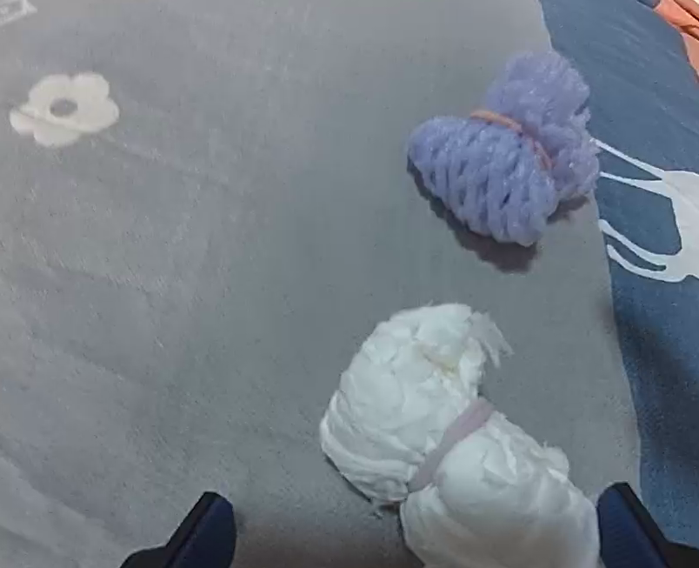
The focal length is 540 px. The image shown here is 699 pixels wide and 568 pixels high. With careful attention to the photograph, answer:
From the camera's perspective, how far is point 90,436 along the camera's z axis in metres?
0.125

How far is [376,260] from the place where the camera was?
175mm

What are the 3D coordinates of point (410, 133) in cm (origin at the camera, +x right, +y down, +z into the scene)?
(2.4, -6.2, 21.4)

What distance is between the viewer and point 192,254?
0.163 meters

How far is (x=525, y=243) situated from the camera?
0.176m

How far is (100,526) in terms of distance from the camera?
0.112 meters

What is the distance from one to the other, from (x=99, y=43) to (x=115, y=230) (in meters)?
0.116

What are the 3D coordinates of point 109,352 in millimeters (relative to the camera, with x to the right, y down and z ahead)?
(-68, 17, 140)

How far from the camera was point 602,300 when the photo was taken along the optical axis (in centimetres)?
18.1

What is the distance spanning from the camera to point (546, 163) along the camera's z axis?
17.1 centimetres

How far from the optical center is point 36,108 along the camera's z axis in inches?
7.24

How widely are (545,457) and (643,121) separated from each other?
226mm

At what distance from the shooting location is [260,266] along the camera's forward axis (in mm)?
166

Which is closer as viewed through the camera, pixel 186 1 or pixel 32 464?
pixel 32 464

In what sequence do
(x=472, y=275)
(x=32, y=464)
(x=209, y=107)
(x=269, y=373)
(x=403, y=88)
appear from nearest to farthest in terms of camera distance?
(x=32, y=464) → (x=269, y=373) → (x=472, y=275) → (x=209, y=107) → (x=403, y=88)

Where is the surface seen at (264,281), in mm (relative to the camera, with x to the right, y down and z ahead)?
(-26, -1, 163)

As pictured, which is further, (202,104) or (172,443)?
(202,104)

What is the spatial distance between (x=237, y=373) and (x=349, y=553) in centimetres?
5.7

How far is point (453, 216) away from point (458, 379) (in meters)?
0.089

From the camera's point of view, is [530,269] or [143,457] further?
[530,269]

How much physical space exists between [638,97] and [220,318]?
26.6 centimetres

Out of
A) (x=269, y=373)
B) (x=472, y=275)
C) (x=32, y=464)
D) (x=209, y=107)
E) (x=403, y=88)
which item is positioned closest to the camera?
(x=32, y=464)

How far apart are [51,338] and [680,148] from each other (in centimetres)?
30.3
